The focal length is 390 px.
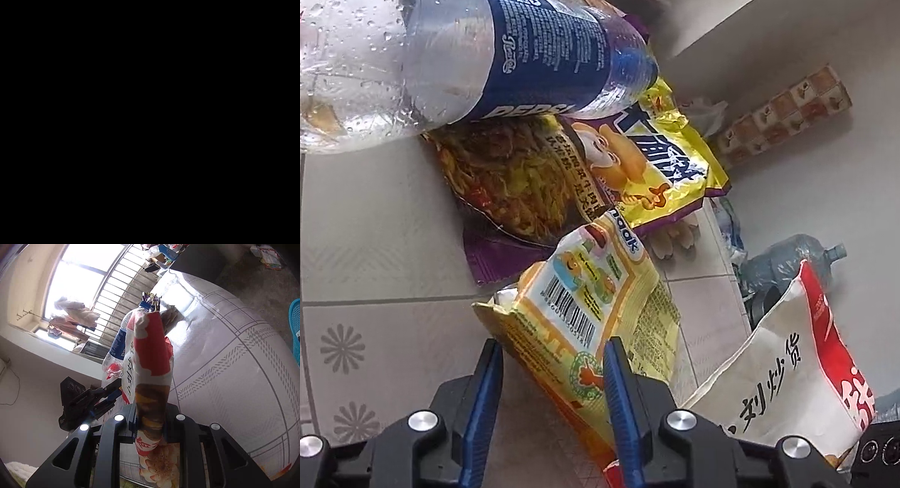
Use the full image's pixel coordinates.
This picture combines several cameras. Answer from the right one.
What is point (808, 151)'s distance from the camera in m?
1.501

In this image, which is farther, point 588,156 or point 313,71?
point 588,156

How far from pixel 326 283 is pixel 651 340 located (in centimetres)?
12.5

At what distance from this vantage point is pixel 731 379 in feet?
0.510

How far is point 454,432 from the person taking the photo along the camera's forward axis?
0.239 feet

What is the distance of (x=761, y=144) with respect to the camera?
4.962 ft

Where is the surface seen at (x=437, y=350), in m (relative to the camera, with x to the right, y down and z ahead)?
(-0.054, 0.036, 0.118)

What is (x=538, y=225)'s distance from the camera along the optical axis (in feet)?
0.533

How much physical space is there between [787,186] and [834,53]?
0.678 meters

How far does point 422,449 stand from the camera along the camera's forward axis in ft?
0.213

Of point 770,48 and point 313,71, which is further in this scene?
point 770,48

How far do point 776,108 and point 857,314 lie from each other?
0.933m

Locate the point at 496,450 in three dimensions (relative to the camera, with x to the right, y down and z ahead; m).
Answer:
(-0.034, 0.072, 0.116)

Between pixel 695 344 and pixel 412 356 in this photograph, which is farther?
pixel 695 344

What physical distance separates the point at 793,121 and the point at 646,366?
1545mm

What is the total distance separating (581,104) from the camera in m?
0.183

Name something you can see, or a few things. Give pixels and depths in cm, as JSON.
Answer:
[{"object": "empty Pepsi bottle", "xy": [441, 52], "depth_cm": 10.0}, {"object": "purple-and-yellow noodle packet", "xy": [585, 169], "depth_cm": 21.0}, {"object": "yellow snack wrapper", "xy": [592, 308], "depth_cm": 13.1}]

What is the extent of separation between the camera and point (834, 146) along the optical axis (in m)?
1.421
